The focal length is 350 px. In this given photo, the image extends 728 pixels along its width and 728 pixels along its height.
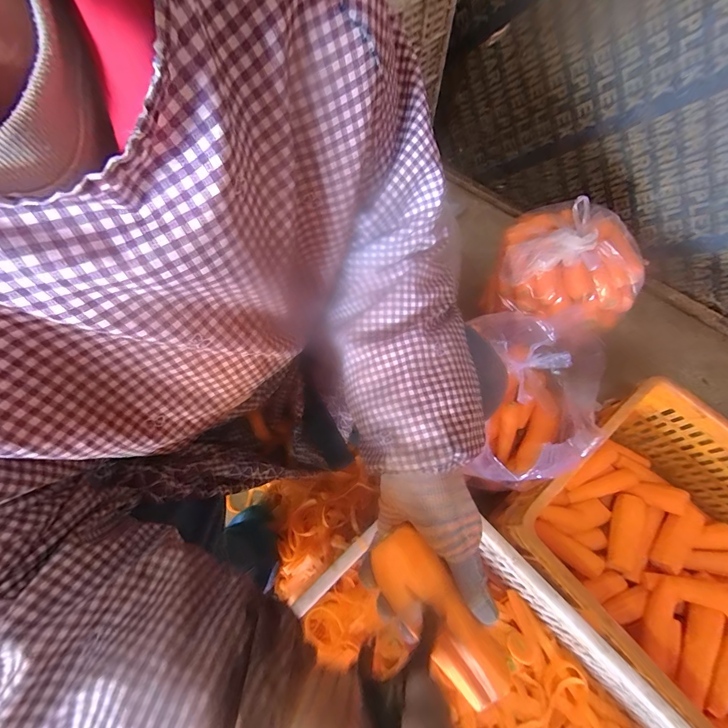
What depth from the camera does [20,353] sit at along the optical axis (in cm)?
15.2

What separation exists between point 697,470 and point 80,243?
796 millimetres

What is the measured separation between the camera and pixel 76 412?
0.572 feet

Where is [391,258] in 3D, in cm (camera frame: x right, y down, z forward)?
(2.1, -8.4, 27.6)

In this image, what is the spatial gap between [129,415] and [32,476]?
0.175 ft

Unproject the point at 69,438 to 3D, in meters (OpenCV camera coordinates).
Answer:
(-0.147, 0.037, 0.174)

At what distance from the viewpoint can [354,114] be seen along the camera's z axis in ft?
0.58

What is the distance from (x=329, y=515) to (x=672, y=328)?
91.0 cm

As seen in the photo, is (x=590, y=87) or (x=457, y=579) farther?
(x=590, y=87)

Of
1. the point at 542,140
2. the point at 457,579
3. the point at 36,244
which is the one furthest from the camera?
the point at 542,140

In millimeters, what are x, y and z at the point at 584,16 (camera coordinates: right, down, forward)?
(450, -711, 712)

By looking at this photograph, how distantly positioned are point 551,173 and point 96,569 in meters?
1.12

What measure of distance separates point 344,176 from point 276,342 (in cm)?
10.7

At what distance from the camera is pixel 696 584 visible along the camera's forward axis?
1.653ft

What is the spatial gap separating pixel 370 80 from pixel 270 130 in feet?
0.19

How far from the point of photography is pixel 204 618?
196mm

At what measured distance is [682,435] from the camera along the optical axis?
0.54 metres

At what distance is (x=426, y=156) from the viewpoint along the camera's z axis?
0.23 m

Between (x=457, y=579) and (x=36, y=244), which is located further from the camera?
(x=457, y=579)

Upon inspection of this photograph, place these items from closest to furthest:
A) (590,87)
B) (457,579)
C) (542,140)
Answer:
1. (457,579)
2. (590,87)
3. (542,140)

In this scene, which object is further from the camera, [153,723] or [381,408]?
[381,408]

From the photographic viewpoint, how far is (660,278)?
2.774 ft

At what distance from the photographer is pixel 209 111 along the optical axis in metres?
0.12
